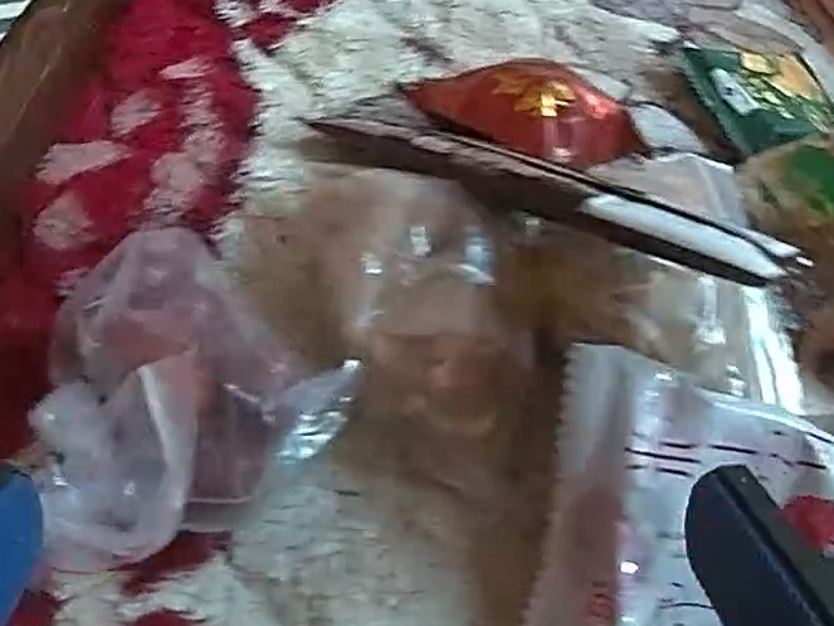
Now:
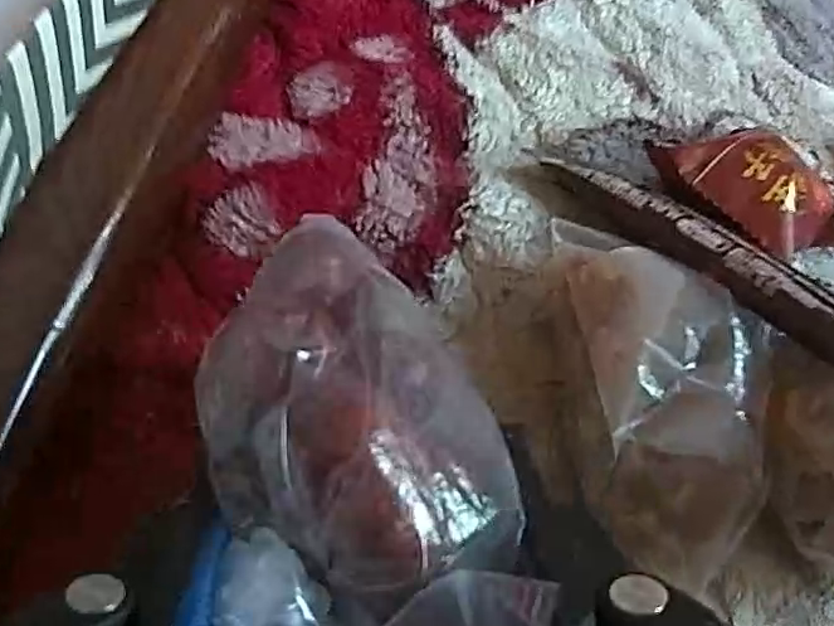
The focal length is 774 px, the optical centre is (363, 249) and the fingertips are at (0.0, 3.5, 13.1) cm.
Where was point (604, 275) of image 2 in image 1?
[336, 196]
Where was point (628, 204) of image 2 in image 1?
[368, 136]
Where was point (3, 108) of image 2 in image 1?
out of view
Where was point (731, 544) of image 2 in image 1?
[511, 415]
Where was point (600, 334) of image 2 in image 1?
[333, 246]
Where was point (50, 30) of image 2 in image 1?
out of view
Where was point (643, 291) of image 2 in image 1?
[372, 202]
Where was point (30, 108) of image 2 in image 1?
out of view
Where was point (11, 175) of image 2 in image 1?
out of view
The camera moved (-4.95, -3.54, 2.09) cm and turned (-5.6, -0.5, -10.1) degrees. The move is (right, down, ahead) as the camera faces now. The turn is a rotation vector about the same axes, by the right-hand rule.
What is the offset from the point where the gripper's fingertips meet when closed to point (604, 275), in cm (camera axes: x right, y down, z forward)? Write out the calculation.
Match in image 1: (336, 196)
Lens distortion: small
With the camera's turn undone = (336, 196) rotated by (5.6, 0.5, 10.1) degrees = (359, 116)
Disparity in x = 359 − 604 = -245 px
Pixels from centre = 359 − 363 = -4 px
Depth = (focal length × move right − pixels from centre × move ahead) ÷ disparity = (774 × (-4.95) − (-4) × 2.09) ÷ (-245) = (-3831.3 − (-8.36)) ÷ (-245) = -3822.94 ÷ (-245) = 15.6 cm
Right of the camera = (x − centre x) × depth ÷ focal length = (604 − 363) × 15.6 ÷ 774 = 4.9 cm
Down from the camera = (y − centre y) × depth ÷ focal length = (275 − 249) × 15.6 ÷ 774 = 0.5 cm
Offset = (right, down, depth) − fingertips = (4.9, 0.5, 15.6) − (0.0, 3.5, 13.1) = (4.9, -3.0, 2.5) cm
Would the fingertips close on that exact spot? no
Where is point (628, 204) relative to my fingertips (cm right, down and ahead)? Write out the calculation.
Match in image 1: (368, 136)
Lens distortion: small
With the camera's turn undone = (368, 136) rotated by (5.6, 0.5, 10.1) degrees = (402, 61)
Disparity in x = 402 − 628 = -226 px
Pixels from centre = 402 − 363 = 39 px
Depth = (focal length × move right − pixels from centre × move ahead) ÷ disparity = (774 × (-4.95) − 39 × 2.09) ÷ (-226) = (-3831.3 − 81.51) ÷ (-226) = -3912.81 ÷ (-226) = 17.3 cm
Right of the camera ≈ 6.2 cm
Down from the camera ≈ -1.1 cm
Offset = (right, down, depth) − fingertips = (6.2, -1.1, 17.3) − (0.0, 3.5, 13.1) = (6.2, -4.6, 4.2) cm
Would the fingertips close on that exact spot? no
